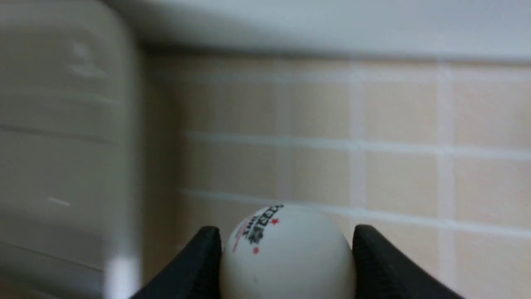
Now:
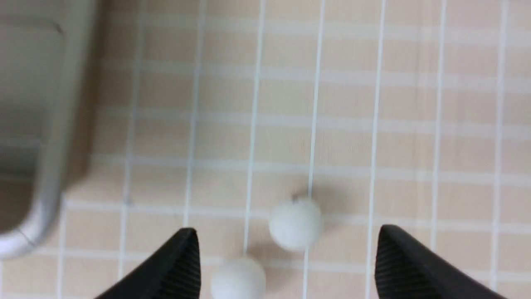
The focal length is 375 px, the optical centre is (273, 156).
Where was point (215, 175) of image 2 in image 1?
out of view
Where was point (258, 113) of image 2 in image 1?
hidden
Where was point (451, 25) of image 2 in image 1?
out of view
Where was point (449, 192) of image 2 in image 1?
out of view
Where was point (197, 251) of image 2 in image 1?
on the gripper
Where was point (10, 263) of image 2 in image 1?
out of view
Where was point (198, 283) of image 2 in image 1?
on the gripper
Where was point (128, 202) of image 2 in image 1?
out of view
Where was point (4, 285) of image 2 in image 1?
out of view
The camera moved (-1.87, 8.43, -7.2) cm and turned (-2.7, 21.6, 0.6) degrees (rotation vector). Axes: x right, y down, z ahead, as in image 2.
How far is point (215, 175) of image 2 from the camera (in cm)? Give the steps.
Match in image 1: out of view, so can't triangulate
Estimated depth ≈ 30.3 cm
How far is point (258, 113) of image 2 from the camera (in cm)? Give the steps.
Match in image 1: hidden, so can't triangulate
Estimated depth ≈ 30.6 cm
